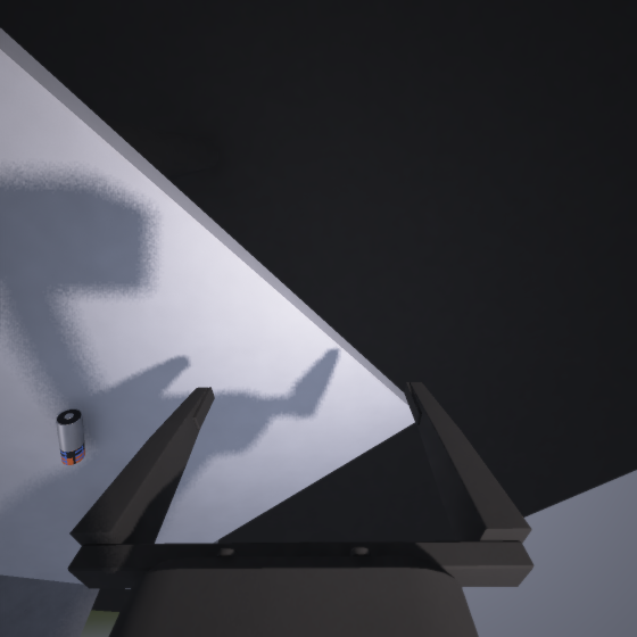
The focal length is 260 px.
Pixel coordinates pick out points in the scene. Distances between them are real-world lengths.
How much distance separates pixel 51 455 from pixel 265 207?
37.77 inches

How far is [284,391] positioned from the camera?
27.7 centimetres

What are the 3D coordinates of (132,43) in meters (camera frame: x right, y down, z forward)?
(-0.539, -0.797, 0.766)

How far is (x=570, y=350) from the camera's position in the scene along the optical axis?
5.640 feet

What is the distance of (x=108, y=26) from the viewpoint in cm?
74.4

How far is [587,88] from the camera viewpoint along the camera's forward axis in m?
0.96

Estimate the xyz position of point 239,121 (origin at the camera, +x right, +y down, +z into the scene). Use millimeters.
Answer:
(-266, -665, 890)

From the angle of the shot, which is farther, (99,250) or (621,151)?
(621,151)

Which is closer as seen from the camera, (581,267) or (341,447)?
(341,447)

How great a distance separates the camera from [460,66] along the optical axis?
2.905 feet

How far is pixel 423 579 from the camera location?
2.35 inches

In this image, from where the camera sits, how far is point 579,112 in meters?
1.00

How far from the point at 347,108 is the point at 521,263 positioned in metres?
1.10

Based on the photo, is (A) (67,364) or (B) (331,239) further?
(B) (331,239)

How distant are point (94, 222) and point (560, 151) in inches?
61.39

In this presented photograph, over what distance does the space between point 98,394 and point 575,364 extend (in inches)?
98.69

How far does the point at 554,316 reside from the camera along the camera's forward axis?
154.2cm
